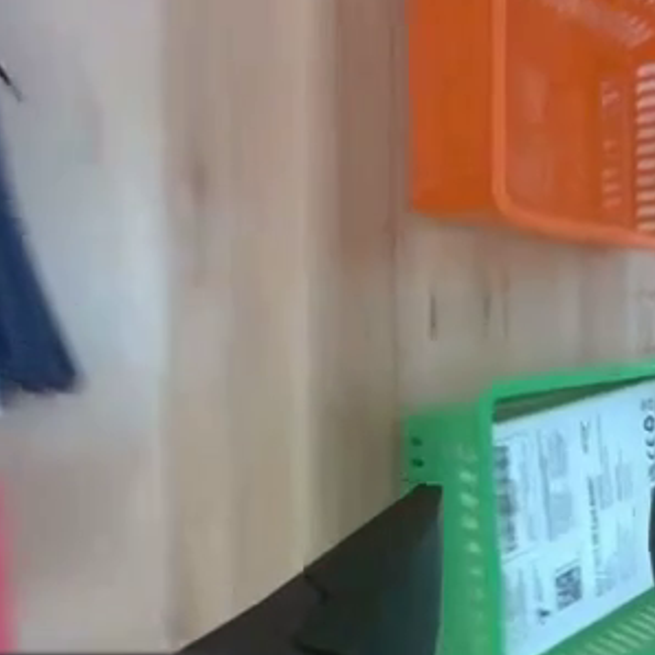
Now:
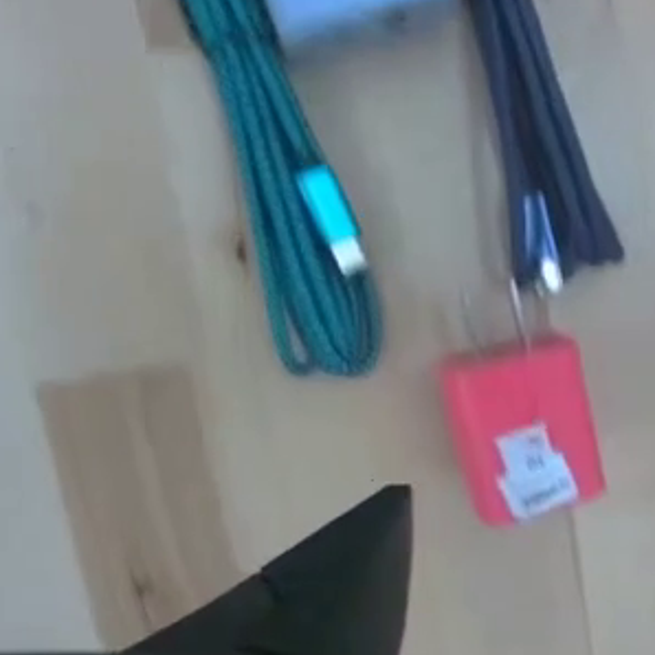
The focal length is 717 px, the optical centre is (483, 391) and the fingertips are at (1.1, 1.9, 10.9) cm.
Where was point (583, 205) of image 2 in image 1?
[27, 325]
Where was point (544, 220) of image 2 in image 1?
out of view
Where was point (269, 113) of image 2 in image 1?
out of view
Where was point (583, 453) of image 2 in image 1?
out of view
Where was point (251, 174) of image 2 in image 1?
out of view
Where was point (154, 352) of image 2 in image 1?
out of view
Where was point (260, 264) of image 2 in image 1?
out of view
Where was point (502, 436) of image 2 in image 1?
out of view
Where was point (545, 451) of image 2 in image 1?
out of view
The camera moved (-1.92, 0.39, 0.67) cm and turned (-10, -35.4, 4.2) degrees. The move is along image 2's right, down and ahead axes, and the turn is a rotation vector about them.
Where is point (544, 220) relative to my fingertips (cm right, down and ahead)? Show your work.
In image 1: out of view, so can't triangulate
Estimated depth ≈ 18.0 cm
Right of the camera = (x − centre x) × depth ÷ focal length = (544 − 483) × 18.0 ÷ 717 = 1.5 cm
Down from the camera = (y − centre y) × depth ÷ focal length = (220 − 391) × 18.0 ÷ 717 = -4.3 cm
Offset = (right, down, depth) − fingertips = (1.5, -4.3, 18.0) − (1.1, 1.9, 10.9) = (0.4, -6.2, 7.1) cm
Between the fingers? no
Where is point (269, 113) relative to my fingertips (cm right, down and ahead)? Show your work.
In image 1: out of view, so can't triangulate
Estimated depth ≈ 16.7 cm
Right of the camera = (x − centre x) × depth ÷ focal length = (269 − 483) × 16.7 ÷ 717 = -5.0 cm
Down from the camera = (y − centre y) × depth ÷ focal length = (113 − 391) × 16.7 ÷ 717 = -6.5 cm
Offset = (right, down, depth) − fingertips = (-5.0, -6.5, 16.7) − (1.1, 1.9, 10.9) = (-6.1, -8.4, 5.8) cm
Between the fingers? no
